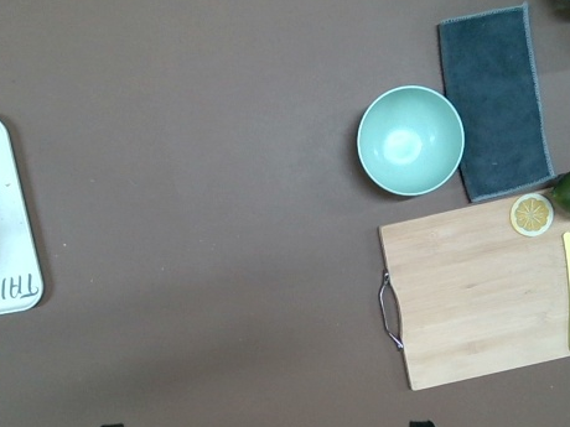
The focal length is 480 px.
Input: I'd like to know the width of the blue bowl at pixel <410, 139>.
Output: Close to 13.3 centimeters.
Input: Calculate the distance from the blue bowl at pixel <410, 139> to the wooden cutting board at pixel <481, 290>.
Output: About 22.7 centimeters, straight-line.
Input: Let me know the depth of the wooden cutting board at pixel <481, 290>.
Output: 65.5 centimeters or so.
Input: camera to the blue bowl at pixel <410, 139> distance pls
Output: It's about 62.9 centimeters away.
